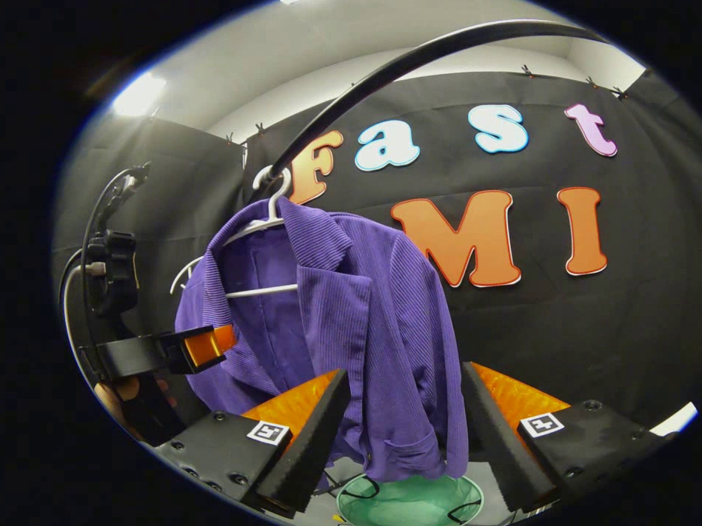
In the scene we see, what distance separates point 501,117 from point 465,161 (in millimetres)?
278

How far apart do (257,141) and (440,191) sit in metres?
1.028

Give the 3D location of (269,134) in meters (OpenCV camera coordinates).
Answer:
(-0.463, -0.752, 1.029)

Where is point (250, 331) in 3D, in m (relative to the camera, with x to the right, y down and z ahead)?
(-0.168, 0.123, 0.350)

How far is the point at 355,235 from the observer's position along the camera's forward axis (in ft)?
0.981

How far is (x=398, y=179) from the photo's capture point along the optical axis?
72.4 centimetres

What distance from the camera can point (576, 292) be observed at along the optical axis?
463mm

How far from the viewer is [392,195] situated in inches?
28.63

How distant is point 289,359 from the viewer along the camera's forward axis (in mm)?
349

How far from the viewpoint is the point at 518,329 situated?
55.9 centimetres

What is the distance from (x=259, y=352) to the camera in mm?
345

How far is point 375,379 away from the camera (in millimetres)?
279

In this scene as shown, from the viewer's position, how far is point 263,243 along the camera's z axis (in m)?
0.341

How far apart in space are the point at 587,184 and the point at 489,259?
18.53 inches

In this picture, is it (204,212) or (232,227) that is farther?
(204,212)

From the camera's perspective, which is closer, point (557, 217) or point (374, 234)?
point (374, 234)

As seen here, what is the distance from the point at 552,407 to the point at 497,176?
74.1cm

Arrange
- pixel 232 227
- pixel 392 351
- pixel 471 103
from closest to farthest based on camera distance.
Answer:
pixel 392 351 → pixel 232 227 → pixel 471 103

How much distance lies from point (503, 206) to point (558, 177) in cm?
24.2

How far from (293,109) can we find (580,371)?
1850 mm

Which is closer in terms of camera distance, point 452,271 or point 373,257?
point 373,257

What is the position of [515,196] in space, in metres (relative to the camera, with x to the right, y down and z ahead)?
(0.475, -0.234, 0.558)

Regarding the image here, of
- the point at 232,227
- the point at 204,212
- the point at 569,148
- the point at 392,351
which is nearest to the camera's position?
the point at 392,351
